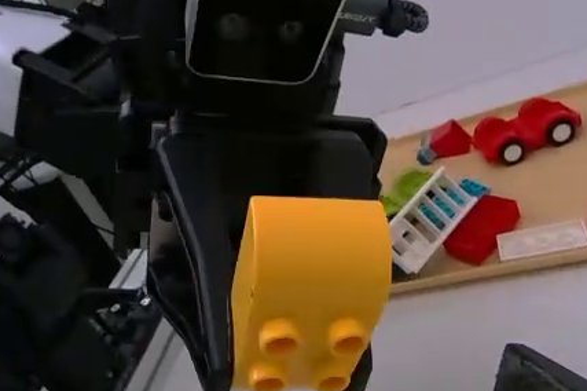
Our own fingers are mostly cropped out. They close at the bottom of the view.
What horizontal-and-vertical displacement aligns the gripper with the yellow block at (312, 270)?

right by 0.5 inches, then up by 0.3 inches

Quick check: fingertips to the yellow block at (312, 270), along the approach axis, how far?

0.9 inches

